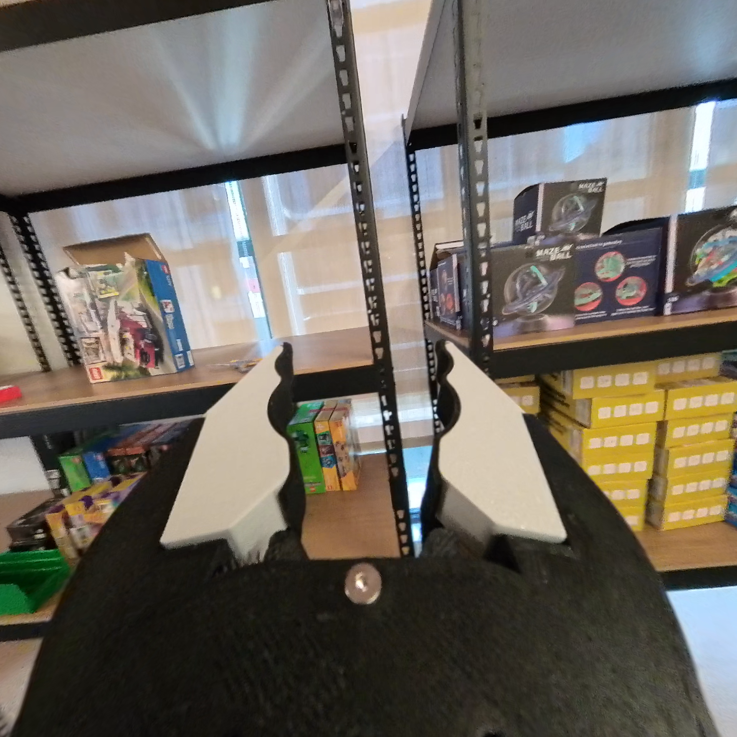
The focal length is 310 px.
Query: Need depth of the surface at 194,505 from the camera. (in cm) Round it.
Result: ~7 centimeters.
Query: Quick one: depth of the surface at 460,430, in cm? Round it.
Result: ~9 centimeters.
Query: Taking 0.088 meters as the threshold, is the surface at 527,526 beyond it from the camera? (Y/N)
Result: N.
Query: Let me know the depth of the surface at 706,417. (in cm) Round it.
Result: ~68 centimeters.
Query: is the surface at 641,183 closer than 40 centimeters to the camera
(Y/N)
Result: N.
